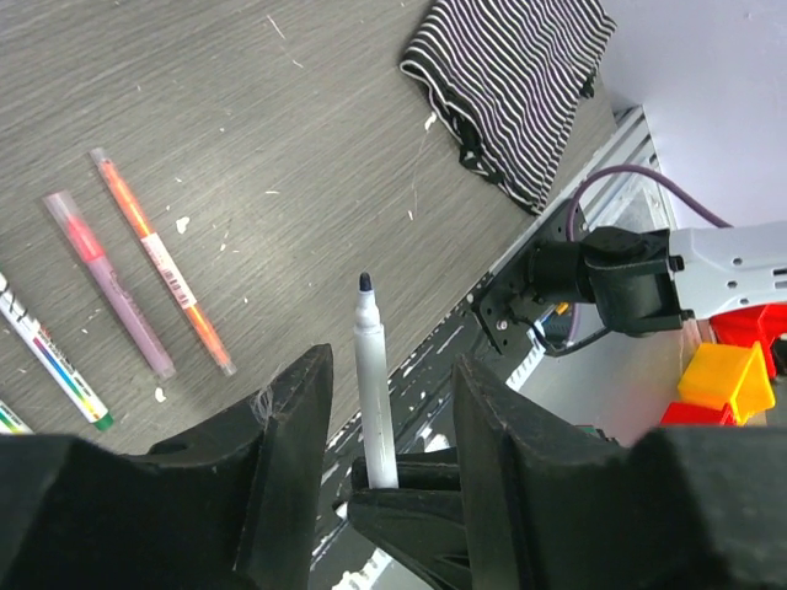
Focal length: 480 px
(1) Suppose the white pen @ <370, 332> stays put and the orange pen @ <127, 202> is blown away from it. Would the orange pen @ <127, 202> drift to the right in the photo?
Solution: No.
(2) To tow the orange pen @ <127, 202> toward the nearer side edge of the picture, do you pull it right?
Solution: No.
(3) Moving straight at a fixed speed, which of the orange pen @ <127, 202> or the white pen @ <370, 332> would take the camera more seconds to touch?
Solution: The orange pen.
